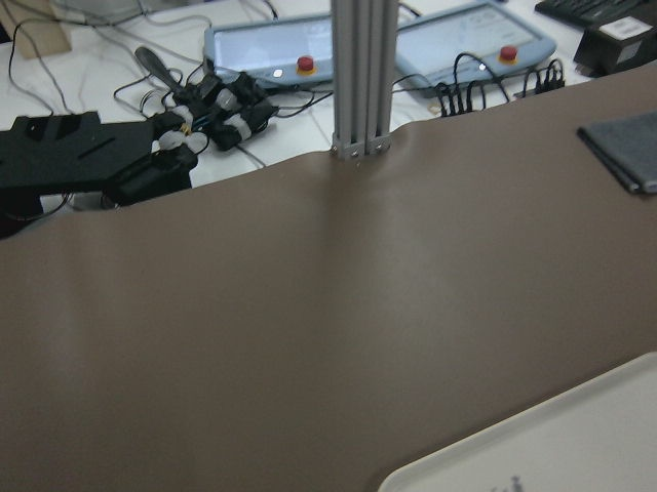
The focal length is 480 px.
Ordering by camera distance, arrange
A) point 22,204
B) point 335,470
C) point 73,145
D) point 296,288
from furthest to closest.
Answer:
1. point 73,145
2. point 22,204
3. point 296,288
4. point 335,470

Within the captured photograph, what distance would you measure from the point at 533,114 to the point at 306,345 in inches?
18.12

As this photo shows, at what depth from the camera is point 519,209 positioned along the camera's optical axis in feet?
1.782

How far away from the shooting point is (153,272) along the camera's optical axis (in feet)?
1.634

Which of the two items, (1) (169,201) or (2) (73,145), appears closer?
(1) (169,201)

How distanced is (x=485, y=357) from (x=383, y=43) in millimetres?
325

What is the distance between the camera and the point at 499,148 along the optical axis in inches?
24.05

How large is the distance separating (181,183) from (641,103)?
0.647m

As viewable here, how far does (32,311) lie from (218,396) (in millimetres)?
215

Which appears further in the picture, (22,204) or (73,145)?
(73,145)

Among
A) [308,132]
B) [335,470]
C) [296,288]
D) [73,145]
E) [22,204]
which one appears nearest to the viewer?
[335,470]

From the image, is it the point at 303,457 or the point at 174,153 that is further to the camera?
the point at 174,153

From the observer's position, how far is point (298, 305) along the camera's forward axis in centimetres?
46.9

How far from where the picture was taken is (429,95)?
848 millimetres

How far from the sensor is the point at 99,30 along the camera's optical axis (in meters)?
1.067

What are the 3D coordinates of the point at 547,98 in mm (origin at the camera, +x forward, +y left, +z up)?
(677, -310, 213)

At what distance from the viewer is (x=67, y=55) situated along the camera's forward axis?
0.999 metres

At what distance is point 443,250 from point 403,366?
143 millimetres

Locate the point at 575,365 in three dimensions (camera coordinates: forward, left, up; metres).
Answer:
(0.423, -0.218, -0.103)

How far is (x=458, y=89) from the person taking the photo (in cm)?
79.3

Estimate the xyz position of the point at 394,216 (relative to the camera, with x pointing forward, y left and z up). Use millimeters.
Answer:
(540, -74, 36)

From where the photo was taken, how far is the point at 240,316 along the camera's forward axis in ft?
1.518

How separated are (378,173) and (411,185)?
43 mm
